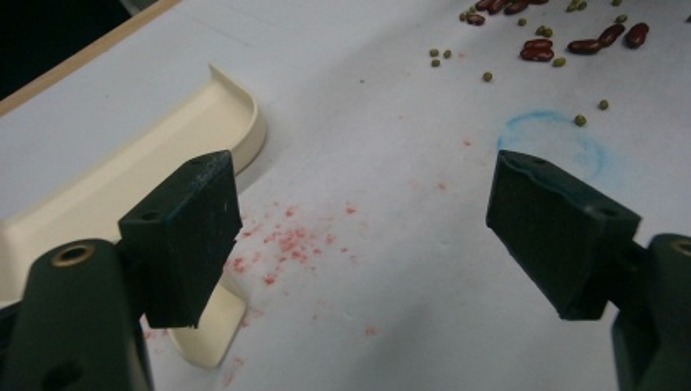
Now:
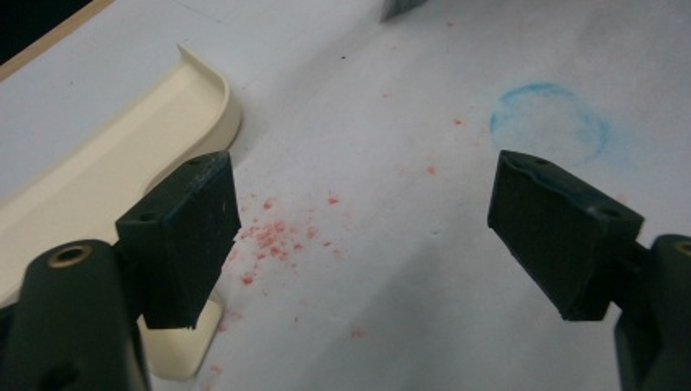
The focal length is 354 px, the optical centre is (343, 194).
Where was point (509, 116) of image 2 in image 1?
[514, 139]
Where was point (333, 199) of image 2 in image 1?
[350, 209]
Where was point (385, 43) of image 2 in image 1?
[401, 69]
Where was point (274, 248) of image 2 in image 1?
[295, 252]
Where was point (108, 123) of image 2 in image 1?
[141, 133]
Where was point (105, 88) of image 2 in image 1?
[138, 101]
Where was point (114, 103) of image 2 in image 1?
[147, 115]
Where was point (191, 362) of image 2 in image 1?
[216, 353]
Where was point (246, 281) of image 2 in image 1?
[268, 281]
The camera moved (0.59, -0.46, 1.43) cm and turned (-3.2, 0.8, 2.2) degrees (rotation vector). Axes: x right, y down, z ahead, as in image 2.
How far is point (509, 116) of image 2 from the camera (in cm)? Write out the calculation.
Match in image 1: (514, 139)
Lens distortion: small
Corrected for the turn = (514, 139) rotated by (3.2, -0.8, -2.2) degrees = (507, 113)
Parallax in y = 113 - 116 = -3 px, too small to triangulate
Estimated depth: about 15.9 cm
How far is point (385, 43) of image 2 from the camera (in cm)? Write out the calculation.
Match in image 1: (401, 69)
Lens distortion: small
Corrected for the turn = (401, 69) rotated by (3.2, -0.8, -2.2) degrees = (392, 44)
Parallax in x = 392 - 385 = 7 px, too small to triangulate
Estimated depth: about 20.5 cm
